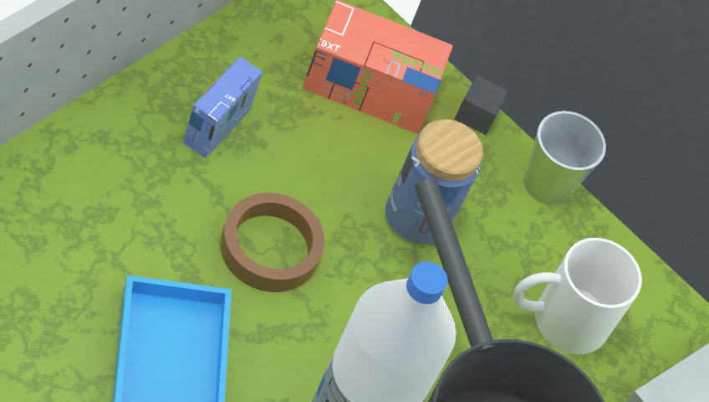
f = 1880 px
What's nearer the camera in this picture, the surface at column 382, row 41 or the surface at column 646, row 237?
the surface at column 382, row 41

How far back from the lens is the cup at pixel column 563, row 156? Round it. Say it as you would aloud.
one hundred ninety-seven centimetres

what is distance between the box at pixel column 222, row 107 and the surface at column 585, row 36
Round it. Say it as you would aloud.
sixty-five centimetres

Judging from the image, how far is the cup at pixel column 563, row 156 from the surface at column 382, row 41? Round it. Say it as you would aloud.
twenty-three centimetres

Farther one, the box at pixel column 222, row 107 or the surface at column 462, row 55?
the surface at column 462, row 55

what's the real distance the surface at column 99, row 132 to the surface at column 550, row 193
Round it. Say it as you would aloud.
forty-six centimetres

Say whether the surface at column 99, row 132 is located less than 460 centimetres from the camera that shot this. Return a boolean.
true

